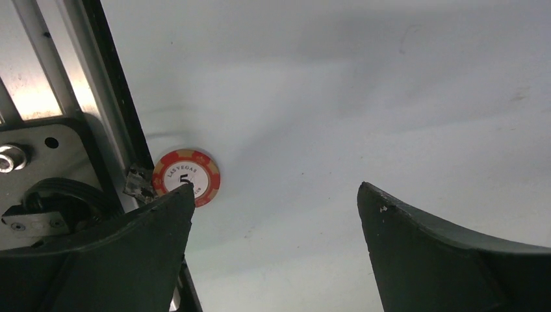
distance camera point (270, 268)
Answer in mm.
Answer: about 211 millimetres
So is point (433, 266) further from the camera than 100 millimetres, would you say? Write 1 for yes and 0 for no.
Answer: 0
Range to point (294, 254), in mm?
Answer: about 209 millimetres
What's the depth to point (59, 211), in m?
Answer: about 0.162 metres
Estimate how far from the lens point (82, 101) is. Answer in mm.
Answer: about 145 millimetres
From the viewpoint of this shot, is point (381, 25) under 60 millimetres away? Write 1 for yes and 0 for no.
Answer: 0
